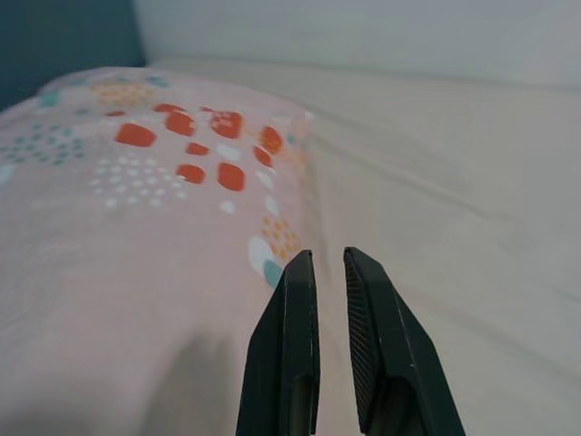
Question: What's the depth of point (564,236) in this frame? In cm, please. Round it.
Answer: 46 centimeters

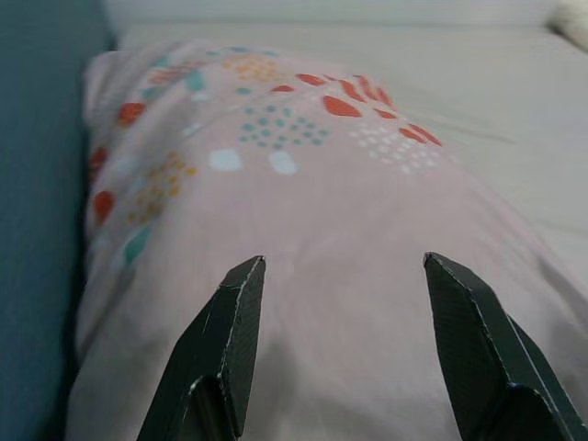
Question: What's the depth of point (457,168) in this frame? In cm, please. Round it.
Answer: 28 centimeters

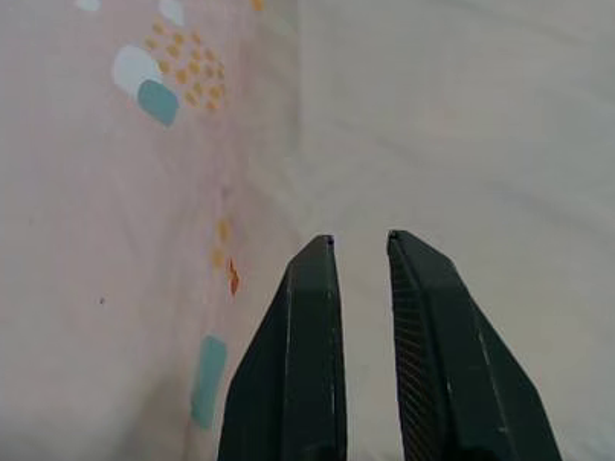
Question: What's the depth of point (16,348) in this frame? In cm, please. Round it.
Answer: 19 centimeters

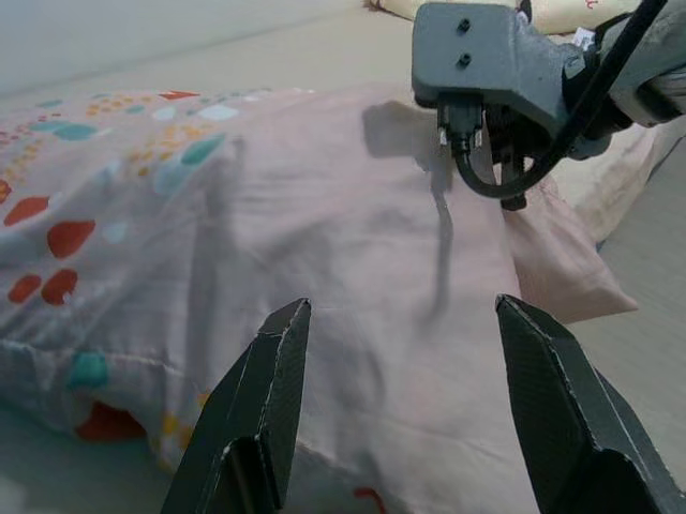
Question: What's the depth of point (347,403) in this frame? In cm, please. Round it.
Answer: 15 centimeters

